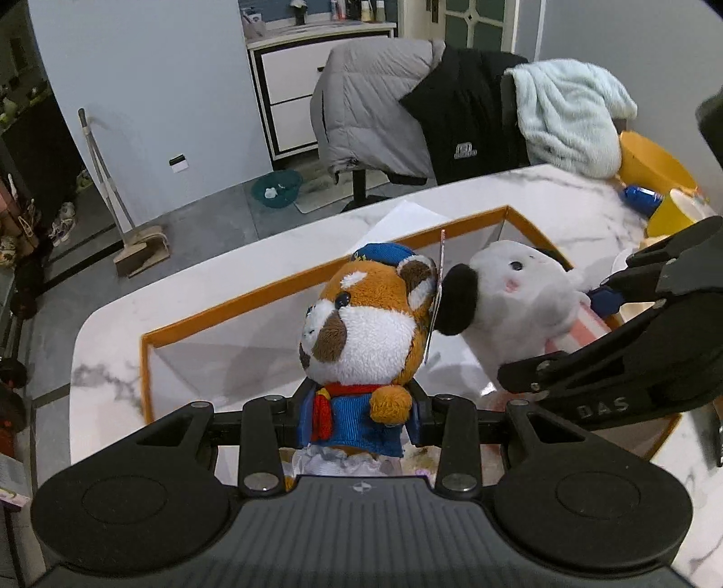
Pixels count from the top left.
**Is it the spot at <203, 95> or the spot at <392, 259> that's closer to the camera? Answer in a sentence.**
The closer one is the spot at <392, 259>.

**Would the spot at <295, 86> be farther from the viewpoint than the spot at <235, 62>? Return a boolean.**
True

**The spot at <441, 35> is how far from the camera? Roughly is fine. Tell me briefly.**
1305 mm.

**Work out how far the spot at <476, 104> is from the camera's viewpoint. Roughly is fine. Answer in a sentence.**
It's roughly 553 mm from the lens.

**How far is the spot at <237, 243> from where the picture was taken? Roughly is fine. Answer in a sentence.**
It's 1314 mm away.

